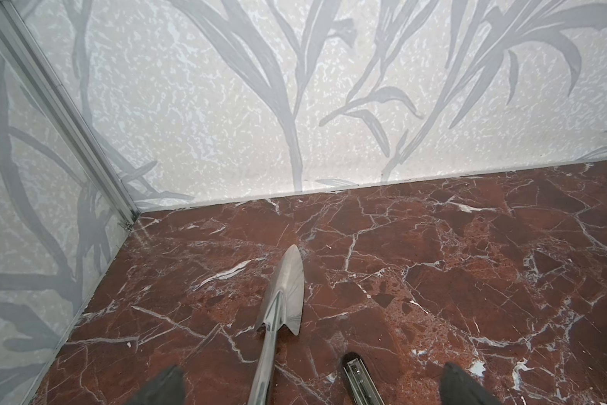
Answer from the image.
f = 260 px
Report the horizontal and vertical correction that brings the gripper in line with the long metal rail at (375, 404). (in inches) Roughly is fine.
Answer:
3 to the right, 7 down
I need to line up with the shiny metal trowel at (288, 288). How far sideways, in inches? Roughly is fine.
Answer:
1 to the left
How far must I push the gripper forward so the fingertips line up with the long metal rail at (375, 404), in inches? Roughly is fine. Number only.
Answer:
4
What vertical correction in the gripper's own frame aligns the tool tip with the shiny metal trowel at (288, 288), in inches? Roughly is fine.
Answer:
6 down
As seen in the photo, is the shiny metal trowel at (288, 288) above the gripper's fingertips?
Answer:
yes
